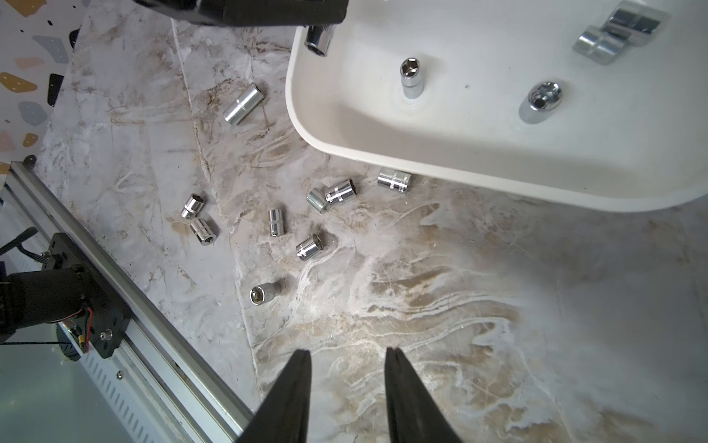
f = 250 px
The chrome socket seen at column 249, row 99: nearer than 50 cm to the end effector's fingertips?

yes

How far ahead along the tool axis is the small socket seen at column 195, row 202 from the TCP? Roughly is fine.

19 cm

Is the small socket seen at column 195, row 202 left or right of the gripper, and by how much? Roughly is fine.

left 17 cm

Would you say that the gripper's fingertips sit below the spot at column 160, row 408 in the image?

no

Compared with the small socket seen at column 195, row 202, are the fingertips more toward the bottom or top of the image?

bottom

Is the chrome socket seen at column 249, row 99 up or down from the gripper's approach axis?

up

